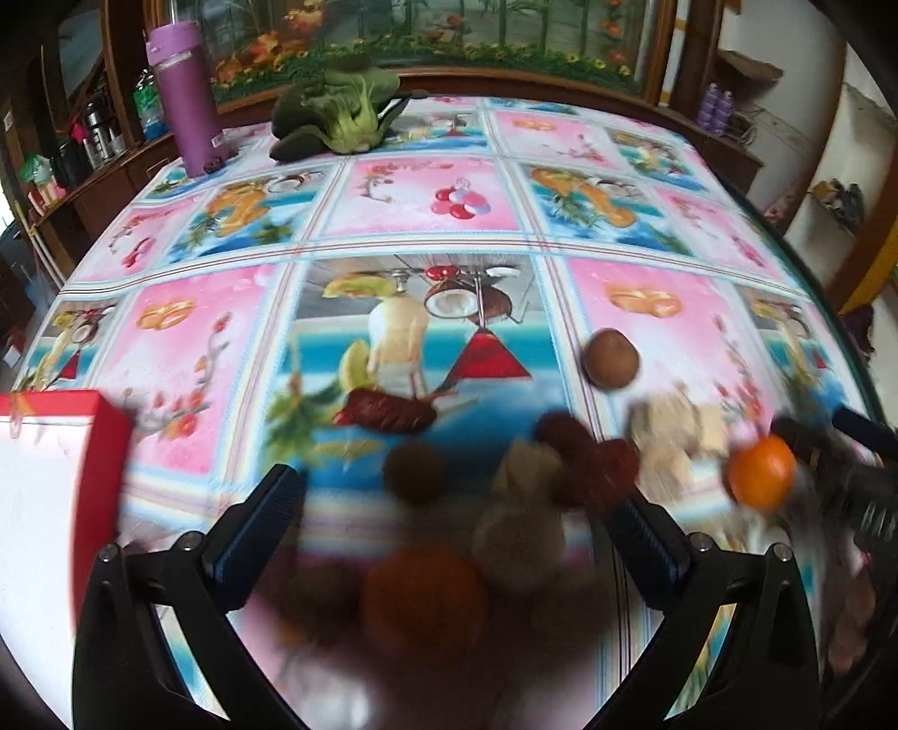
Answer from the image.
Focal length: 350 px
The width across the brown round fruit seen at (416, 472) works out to 2.2 centimetres.
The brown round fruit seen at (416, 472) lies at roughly 9.8 centimetres from the camera.
